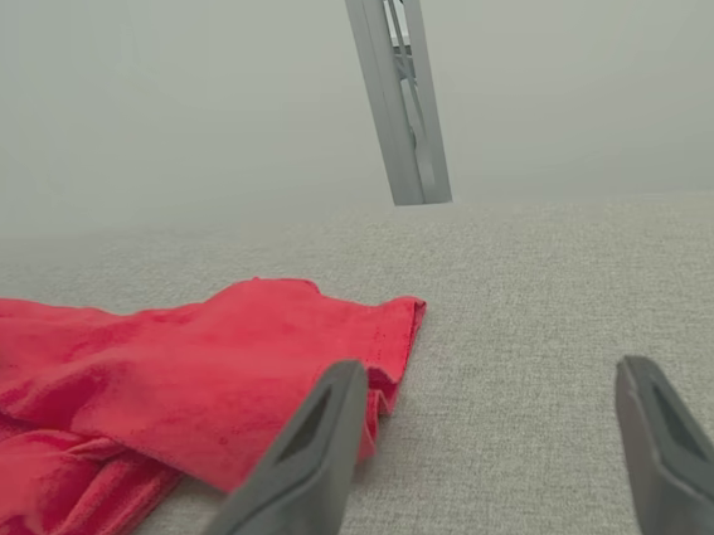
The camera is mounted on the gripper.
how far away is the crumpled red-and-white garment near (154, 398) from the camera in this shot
21.6 centimetres
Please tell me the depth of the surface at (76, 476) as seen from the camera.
21.2 centimetres
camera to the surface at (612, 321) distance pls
25.8 centimetres
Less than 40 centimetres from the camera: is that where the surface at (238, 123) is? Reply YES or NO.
NO
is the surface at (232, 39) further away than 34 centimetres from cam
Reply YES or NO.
YES
